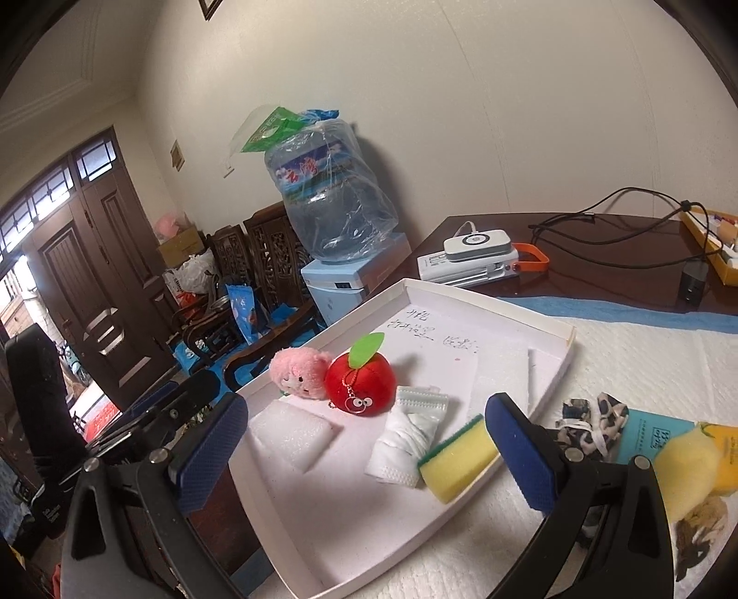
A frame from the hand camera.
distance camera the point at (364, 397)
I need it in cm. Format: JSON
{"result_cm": 24.6}
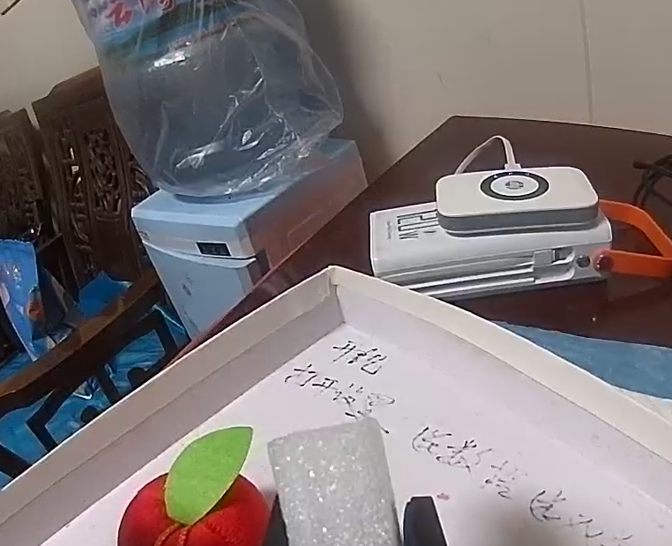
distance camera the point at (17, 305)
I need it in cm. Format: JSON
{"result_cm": 90.4}
